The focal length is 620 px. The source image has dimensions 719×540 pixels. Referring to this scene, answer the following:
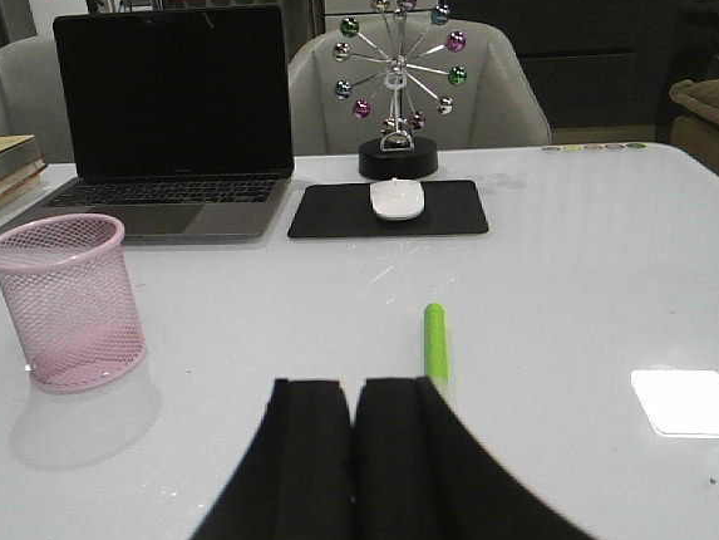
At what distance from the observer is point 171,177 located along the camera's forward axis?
2.662ft

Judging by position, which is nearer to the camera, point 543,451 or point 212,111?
point 543,451

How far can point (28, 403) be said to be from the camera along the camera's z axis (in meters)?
0.419

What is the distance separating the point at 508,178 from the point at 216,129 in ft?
1.249

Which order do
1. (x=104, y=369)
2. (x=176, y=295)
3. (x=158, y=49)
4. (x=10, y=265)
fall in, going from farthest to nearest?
(x=158, y=49), (x=176, y=295), (x=104, y=369), (x=10, y=265)

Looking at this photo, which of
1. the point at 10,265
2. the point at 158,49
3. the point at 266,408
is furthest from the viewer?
the point at 158,49

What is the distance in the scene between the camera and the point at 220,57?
0.776 meters

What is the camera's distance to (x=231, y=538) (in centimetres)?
7.3

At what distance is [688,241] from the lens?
586 millimetres

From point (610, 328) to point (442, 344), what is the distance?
13.1 cm

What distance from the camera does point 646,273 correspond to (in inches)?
21.14

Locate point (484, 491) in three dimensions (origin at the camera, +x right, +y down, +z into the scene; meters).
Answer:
(0.016, 0.029, 0.082)

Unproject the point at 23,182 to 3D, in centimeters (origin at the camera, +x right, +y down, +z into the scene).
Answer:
(-44.3, -11.5, 80.6)

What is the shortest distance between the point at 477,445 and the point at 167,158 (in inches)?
31.53

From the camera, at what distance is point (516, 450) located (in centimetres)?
36.0

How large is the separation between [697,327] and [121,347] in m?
0.416

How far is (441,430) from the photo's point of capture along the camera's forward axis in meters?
0.097

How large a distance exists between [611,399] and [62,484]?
33.2 cm

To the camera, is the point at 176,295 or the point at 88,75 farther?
the point at 88,75

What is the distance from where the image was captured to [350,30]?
743 millimetres

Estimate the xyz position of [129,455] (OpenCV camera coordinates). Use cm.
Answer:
(-13.8, 11.1, 37.1)

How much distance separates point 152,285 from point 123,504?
0.258 m

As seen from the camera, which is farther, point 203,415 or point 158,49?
point 158,49
